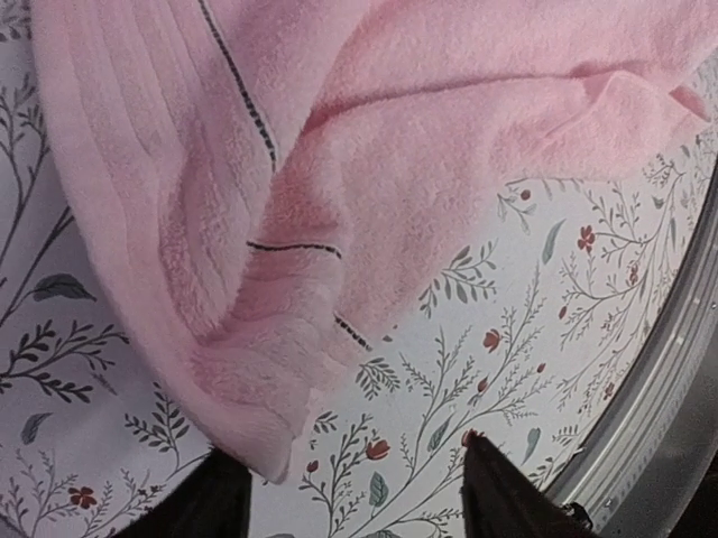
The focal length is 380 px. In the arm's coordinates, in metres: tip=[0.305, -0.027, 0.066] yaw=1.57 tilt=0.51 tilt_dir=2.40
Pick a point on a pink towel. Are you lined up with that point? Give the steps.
Pink towel: pixel (275, 163)
Going straight down, the gripper lands at: (305, 381)
Error right in the picture ~ -0.012 m
Error up in the picture ~ 0.085 m
Picture right, in the arm's axes = (cos(yaw), sin(yaw)) = (cos(1.57), sin(1.57)) = (0.001, 1.000)
Picture up, in the arm's axes = (-sin(yaw), cos(yaw)) = (-1.000, 0.001)
Move = error right * picture right + error up * picture up = -0.012 * (0.001, 1.000) + 0.085 * (-1.000, 0.001) = (-0.085, -0.012) m
Target = tip + move = (0.305, -0.027) + (-0.085, -0.012) = (0.220, -0.039) m
Distance to move = sqrt((-0.085)**2 + (-0.012)**2) = 0.086 m
Lined up (within 0.02 m)? 0.086 >= 0.02, so no
